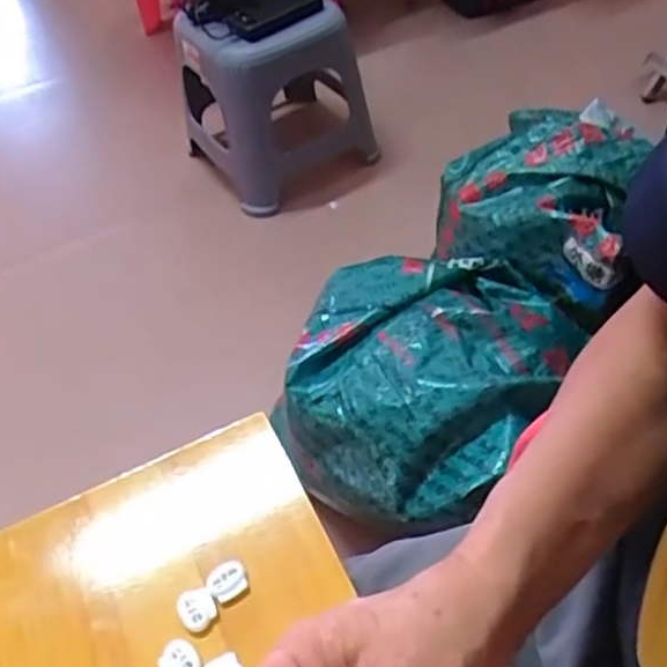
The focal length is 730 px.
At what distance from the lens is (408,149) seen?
149.5 centimetres

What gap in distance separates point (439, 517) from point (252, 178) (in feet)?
2.428

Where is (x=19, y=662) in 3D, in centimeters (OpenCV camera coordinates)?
(-17.3, 18.2, 41.4)

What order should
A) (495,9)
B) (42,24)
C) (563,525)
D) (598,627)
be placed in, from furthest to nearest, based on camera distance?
1. (42,24)
2. (495,9)
3. (598,627)
4. (563,525)

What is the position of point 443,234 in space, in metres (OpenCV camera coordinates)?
(0.151, -0.137, 0.992)

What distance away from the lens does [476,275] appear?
88.1 cm

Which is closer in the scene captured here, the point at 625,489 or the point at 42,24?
the point at 625,489

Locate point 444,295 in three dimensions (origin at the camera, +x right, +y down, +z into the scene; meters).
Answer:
(0.128, -0.044, 0.833)

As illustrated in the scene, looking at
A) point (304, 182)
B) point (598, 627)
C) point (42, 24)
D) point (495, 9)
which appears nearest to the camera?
point (598, 627)

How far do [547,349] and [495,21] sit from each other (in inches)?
48.07

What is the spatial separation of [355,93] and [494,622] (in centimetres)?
123.9

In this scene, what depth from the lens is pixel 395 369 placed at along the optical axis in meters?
0.768

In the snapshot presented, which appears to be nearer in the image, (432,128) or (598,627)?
(598,627)

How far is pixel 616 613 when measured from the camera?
1.412 ft

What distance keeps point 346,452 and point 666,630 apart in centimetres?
43.7

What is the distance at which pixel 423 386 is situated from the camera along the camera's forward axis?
2.456 feet

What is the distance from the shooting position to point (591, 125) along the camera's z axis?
0.900m

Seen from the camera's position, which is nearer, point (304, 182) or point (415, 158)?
point (304, 182)

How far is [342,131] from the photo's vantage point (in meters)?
1.349

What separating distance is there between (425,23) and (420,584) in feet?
5.573

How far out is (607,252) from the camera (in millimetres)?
800

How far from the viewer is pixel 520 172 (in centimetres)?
90.6

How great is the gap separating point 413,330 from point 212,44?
2.196ft
